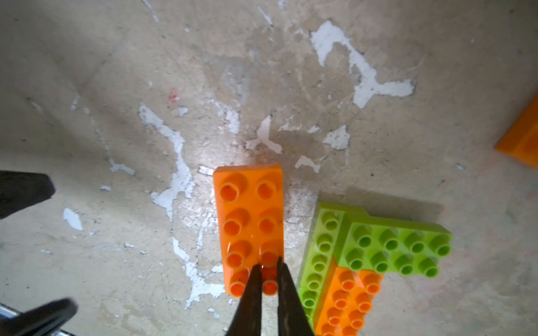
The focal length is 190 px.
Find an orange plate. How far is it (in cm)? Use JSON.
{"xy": [249, 195], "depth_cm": 8.7}
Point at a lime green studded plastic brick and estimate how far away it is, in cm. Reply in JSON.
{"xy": [382, 245], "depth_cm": 11.1}
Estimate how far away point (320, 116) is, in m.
0.109
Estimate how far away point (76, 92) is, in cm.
10.8
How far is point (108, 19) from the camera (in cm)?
9.6
